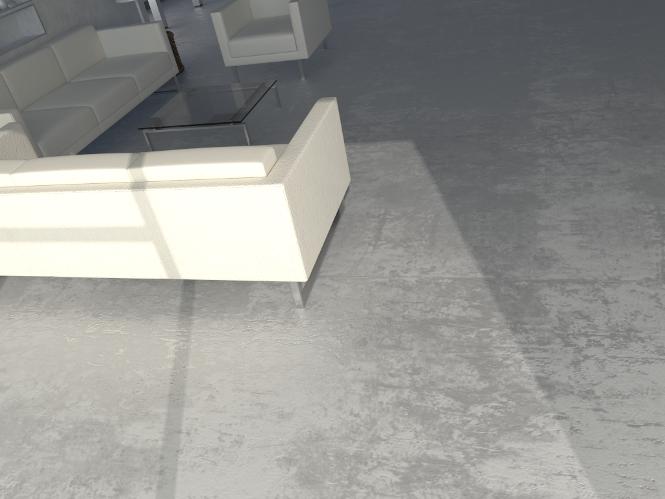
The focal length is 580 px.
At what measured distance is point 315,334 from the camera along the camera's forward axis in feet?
7.29

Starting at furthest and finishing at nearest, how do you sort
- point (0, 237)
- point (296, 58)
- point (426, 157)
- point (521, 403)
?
point (296, 58)
point (426, 157)
point (0, 237)
point (521, 403)

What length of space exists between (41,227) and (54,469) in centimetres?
102

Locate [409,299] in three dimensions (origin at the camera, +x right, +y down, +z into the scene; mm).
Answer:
(306, 200, 2293)

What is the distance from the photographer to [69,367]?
7.61 feet

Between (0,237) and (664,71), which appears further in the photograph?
(664,71)

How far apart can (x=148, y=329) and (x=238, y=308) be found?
15.3 inches

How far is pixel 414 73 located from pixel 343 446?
10.9 ft

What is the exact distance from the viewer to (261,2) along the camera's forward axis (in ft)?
16.6

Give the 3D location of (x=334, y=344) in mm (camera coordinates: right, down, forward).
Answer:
(9, 355, 2164)

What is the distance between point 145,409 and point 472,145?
7.31ft

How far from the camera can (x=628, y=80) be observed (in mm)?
3611

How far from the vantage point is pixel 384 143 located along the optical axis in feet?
11.5

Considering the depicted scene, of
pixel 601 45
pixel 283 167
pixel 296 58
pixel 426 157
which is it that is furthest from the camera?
pixel 296 58

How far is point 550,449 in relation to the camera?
1660mm

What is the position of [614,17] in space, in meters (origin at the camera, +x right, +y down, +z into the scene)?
(2.27, -1.86, 4.63)

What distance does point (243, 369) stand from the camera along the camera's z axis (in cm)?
214

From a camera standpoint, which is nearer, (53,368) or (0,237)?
(53,368)

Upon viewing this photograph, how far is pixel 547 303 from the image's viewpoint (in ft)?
7.03

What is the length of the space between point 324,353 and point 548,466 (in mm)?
850

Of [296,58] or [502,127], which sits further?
[296,58]

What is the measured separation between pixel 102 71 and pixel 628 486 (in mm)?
4494

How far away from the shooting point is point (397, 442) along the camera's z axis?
1769 millimetres
